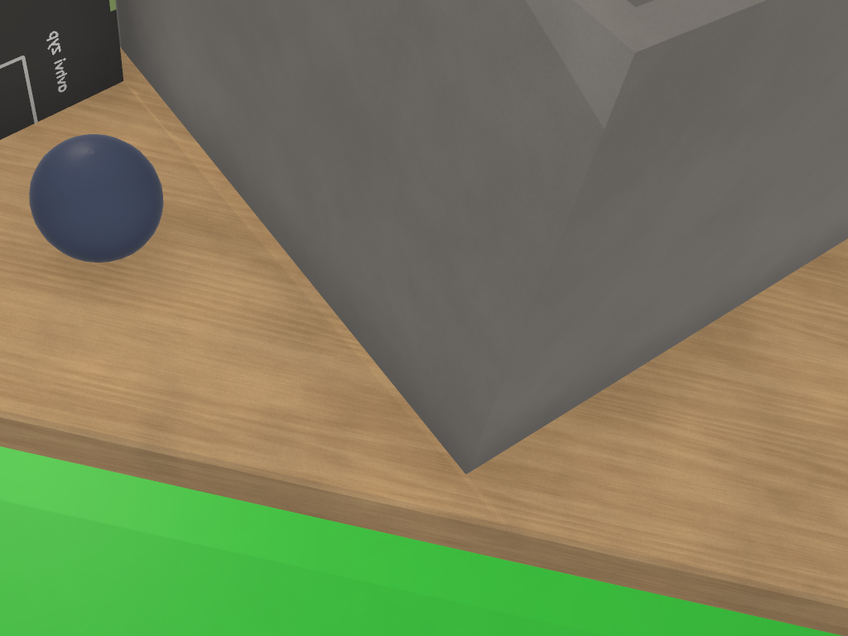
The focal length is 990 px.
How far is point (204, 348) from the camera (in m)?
0.435
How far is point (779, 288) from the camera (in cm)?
51.3
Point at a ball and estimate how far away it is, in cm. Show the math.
Pixel: (96, 198)
Opposite edges: (29, 198), (162, 198)
Span in pixels = 162 − 29 = 133 px
Physical span ≈ 5.5 cm
Depth = focal length × physical span / span in pixels = 990 × 5.5 / 133 = 40.9 cm
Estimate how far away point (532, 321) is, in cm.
33.6
